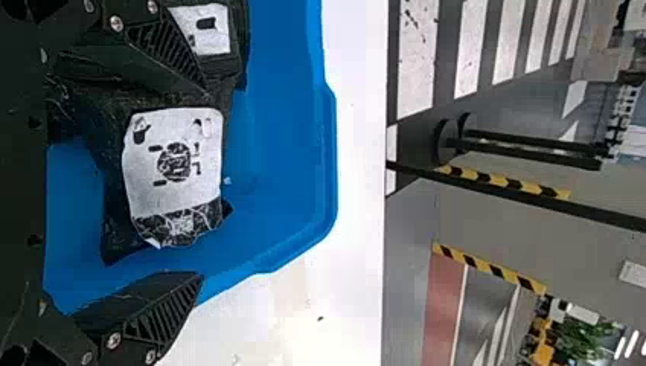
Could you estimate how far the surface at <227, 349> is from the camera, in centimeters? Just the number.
32.9
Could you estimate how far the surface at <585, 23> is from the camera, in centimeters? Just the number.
491.7
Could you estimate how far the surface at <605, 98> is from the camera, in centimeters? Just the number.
763.5
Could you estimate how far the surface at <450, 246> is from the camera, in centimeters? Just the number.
247.7
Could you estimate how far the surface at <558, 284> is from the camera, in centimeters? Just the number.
201.7
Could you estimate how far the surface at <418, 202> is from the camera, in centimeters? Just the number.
226.4
